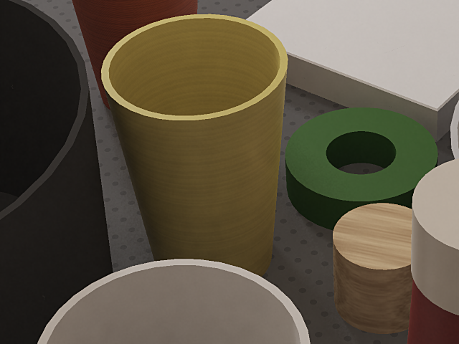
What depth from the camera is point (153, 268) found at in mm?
455

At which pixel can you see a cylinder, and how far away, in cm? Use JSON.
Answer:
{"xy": [374, 267], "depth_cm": 53.4}

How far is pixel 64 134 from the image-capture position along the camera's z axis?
0.577 m

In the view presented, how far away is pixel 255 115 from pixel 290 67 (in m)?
0.176

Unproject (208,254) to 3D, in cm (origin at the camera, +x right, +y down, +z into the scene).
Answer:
(-0.9, 3.4, 55.9)

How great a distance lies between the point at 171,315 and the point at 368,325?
0.385 ft

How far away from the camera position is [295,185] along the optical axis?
0.610m

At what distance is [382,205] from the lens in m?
0.563

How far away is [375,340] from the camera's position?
55.3cm

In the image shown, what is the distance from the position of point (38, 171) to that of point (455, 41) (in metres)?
0.222

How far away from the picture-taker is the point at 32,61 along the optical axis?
0.570 meters

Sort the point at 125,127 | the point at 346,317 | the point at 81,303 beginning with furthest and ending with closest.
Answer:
1. the point at 346,317
2. the point at 125,127
3. the point at 81,303

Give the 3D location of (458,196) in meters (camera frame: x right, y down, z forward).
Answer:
(0.045, 0.005, 0.265)

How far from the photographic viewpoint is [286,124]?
2.200 ft

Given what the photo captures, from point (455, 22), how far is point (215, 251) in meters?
0.213

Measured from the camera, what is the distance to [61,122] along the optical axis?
575 mm

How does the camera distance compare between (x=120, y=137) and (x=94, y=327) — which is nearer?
(x=94, y=327)

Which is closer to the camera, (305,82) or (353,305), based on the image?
(353,305)

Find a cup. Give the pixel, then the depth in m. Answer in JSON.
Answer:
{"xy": [206, 158], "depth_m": 0.520}
